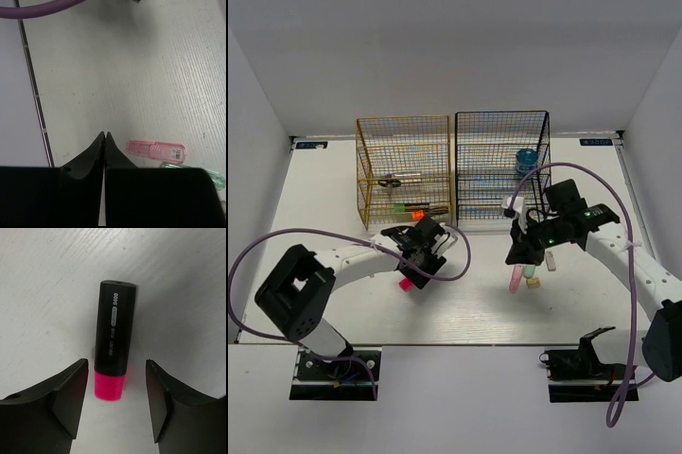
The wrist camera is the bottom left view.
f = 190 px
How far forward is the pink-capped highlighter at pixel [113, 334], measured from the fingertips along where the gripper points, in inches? 0.3in
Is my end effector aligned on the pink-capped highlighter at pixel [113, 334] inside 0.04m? Yes
